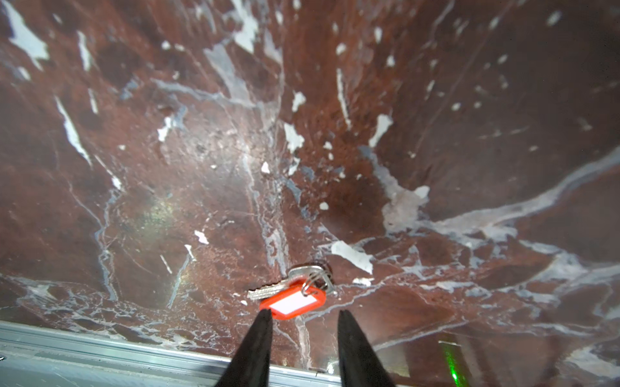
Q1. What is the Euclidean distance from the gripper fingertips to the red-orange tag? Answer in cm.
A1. 3.6 centimetres

